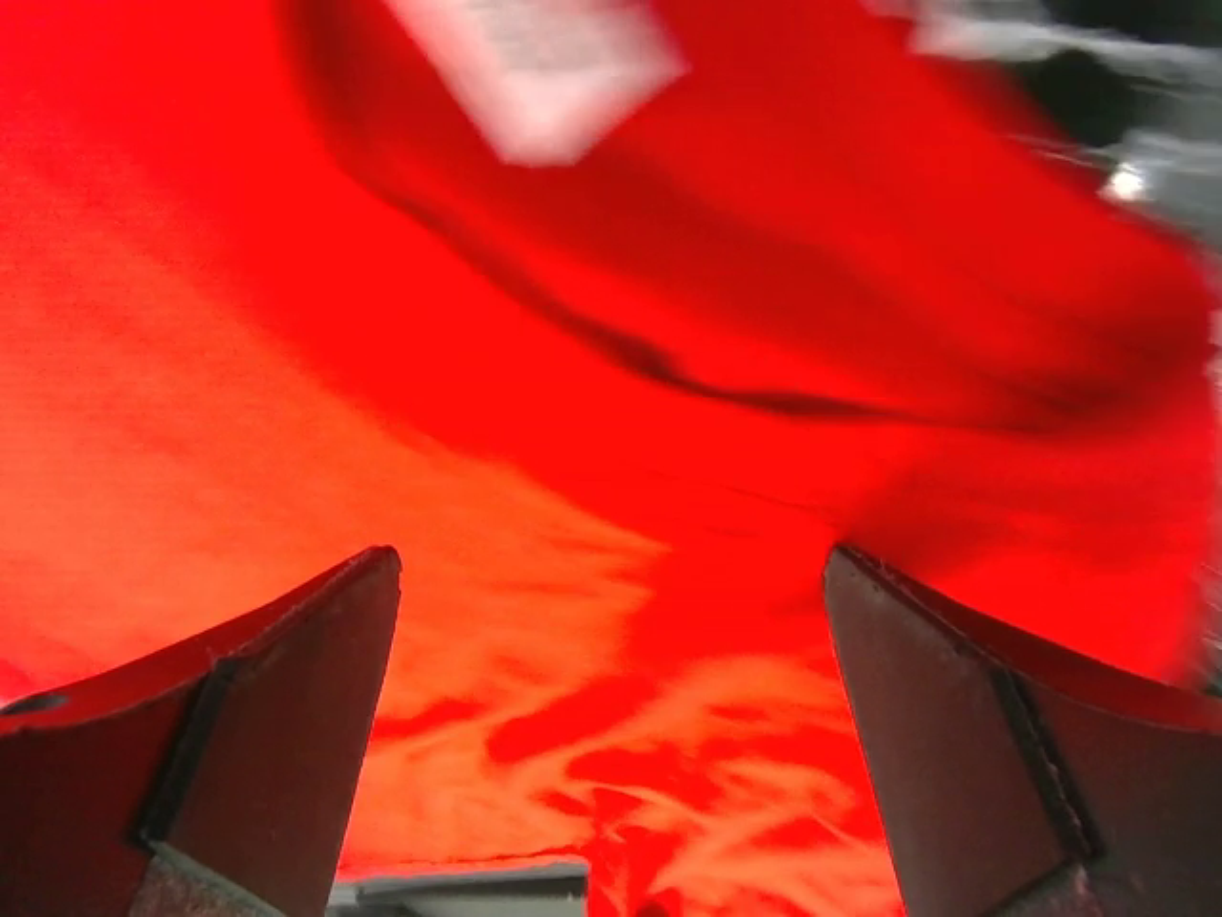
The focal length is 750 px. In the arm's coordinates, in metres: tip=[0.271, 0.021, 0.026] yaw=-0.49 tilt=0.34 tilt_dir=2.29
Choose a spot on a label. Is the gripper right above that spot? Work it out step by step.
Label: pixel (545, 75)
Where the gripper would land: (639, 495)
Error right in the image ≈ -0.014 m
Error up in the image ≈ 0.083 m
Image right, in the arm's axes = (cos(yaw), sin(yaw)) = (cos(-0.49), sin(-0.49)) = (0.882, -0.471)
Image up, in the arm's axes = (-sin(yaw), cos(yaw)) = (0.471, 0.882)
Move = error right × image right + error up × image up = -0.014 × (0.882, -0.471) + 0.083 × (0.471, 0.882) = (0.027, 0.080) m
Target = tip + move = (0.271, 0.021) + (0.027, 0.080) = (0.298, 0.101) m
Distance to move = √(0.027² + 0.080²) = 0.084 m
Lined up (within 0.02 m)? 0.084 ≥ 0.02, so no
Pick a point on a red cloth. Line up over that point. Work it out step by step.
Red cloth: pixel (270, 373)
Where the gripper would land: (639, 495)
Error right in the image ≈ -0.089 m
Error up in the image ≈ 0.015 m
Image right, in the arm's axes = (cos(yaw), sin(yaw)) = (cos(-0.49), sin(-0.49)) = (0.882, -0.471)
Image up, in the arm's axes = (-sin(yaw), cos(yaw)) = (0.471, 0.882)
Move = error right × image right + error up × image up = -0.089 × (0.882, -0.471) + 0.015 × (0.471, 0.882) = (-0.071, 0.055) m
Target = tip + move = (0.271, 0.021) + (-0.071, 0.055) = (0.200, 0.076) m
Distance to move = √((-0.071)² + 0.055²) = 0.090 m
Lined up already (within 0.02 m)? 0.090 ≥ 0.02, so no
